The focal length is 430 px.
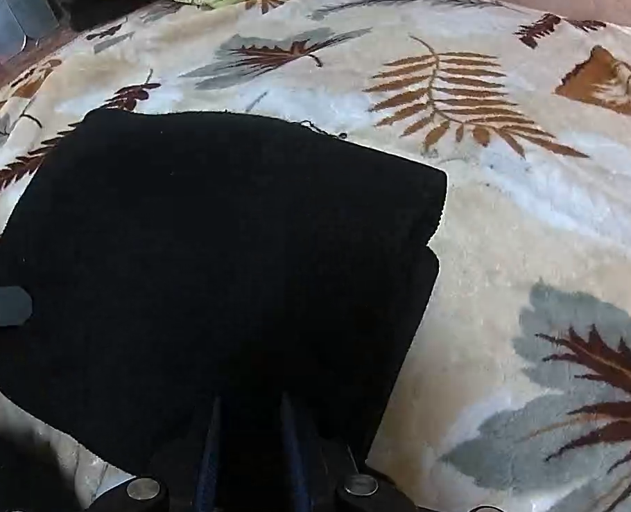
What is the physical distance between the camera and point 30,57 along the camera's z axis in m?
0.633

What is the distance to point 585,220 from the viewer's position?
0.189m

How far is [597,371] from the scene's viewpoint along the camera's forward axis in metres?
0.139

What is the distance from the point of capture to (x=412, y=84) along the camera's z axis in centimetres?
29.4

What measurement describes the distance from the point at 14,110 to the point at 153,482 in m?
0.536

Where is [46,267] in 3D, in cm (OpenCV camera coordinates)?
(-12.0, 0.3, 16.5)

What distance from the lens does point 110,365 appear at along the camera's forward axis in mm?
146

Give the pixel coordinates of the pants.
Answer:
(213, 251)

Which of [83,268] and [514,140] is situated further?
[514,140]

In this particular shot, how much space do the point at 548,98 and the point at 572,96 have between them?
0.024 metres

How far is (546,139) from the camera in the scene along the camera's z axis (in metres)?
0.233

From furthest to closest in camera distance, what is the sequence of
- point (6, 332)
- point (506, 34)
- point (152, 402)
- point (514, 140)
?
point (506, 34) → point (514, 140) → point (6, 332) → point (152, 402)

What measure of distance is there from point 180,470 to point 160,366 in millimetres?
70

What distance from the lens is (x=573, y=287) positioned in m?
0.166

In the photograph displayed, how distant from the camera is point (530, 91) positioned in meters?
0.272

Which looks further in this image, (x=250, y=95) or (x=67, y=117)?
(x=67, y=117)

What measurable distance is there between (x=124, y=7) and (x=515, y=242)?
2.466ft

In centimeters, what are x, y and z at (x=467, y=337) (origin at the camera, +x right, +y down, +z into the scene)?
(6.1, 3.1, 16.1)
